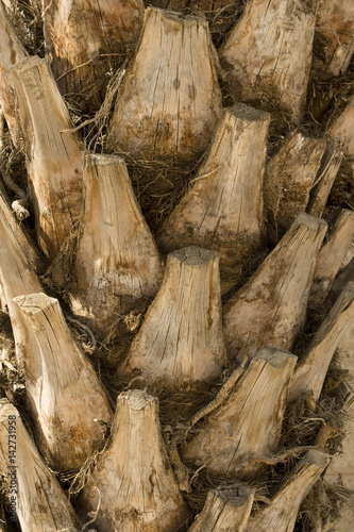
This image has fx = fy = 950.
The estimate for the length of the tapered wood stub near [50, 154] is 25 centimetres.
The z-distance from the camera to the tapered wood stub near [50, 154] is 118 centimetres.
